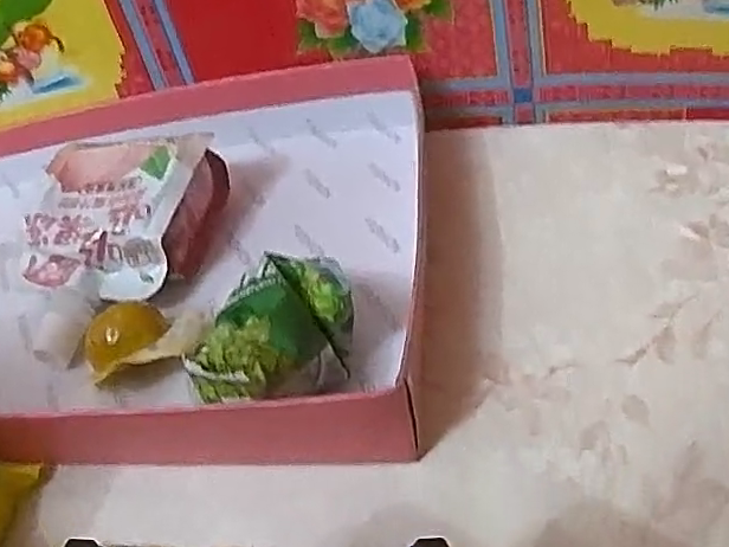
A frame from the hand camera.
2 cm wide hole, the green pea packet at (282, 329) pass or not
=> no
